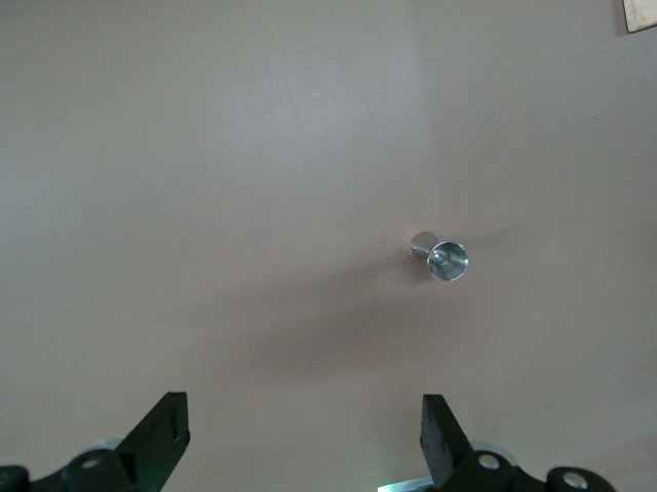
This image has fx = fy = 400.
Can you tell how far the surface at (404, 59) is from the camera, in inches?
20.8 in
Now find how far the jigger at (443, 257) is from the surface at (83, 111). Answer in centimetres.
52.0 cm
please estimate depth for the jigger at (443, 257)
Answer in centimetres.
53.3 cm
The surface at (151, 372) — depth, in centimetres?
60.1 cm
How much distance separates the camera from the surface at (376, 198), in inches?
22.2 in
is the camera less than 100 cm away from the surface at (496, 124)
Yes
